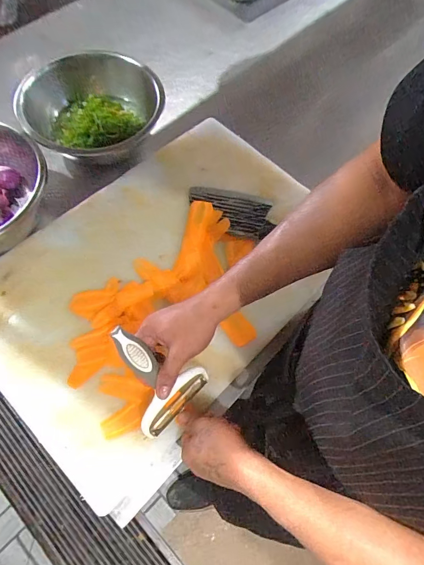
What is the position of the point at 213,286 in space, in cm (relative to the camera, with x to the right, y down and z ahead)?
(0.1, 0.6, 44.9)

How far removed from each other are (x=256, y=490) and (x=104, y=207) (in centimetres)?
50.0

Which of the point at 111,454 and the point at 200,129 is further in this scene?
the point at 200,129

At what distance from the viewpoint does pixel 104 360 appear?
1.691 feet

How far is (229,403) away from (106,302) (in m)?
0.245

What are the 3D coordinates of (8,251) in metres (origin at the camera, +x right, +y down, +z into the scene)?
(-0.328, -0.049, 0.574)

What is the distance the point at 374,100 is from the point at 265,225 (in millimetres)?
1231

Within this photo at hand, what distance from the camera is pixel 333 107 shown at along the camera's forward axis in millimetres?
1405

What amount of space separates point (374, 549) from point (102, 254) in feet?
1.695

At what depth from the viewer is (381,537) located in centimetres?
28.0

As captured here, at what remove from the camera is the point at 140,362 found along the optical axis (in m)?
0.434

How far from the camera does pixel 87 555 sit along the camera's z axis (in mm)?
1071

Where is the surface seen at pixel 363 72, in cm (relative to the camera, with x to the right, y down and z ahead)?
(57.7, -79.8, 135.0)

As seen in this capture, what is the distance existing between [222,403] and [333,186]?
334 mm

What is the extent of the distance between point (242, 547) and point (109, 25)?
1.447m

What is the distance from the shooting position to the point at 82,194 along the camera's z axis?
2.294 feet

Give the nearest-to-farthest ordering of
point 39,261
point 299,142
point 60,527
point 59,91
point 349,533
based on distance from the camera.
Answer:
point 349,533
point 39,261
point 59,91
point 60,527
point 299,142

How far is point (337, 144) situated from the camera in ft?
5.228

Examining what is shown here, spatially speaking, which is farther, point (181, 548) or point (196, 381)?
point (181, 548)

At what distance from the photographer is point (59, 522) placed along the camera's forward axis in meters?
1.097

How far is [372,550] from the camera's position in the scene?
0.910 ft

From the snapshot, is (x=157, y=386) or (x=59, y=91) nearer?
(x=157, y=386)

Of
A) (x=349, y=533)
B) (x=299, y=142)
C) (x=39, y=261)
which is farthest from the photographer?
(x=299, y=142)
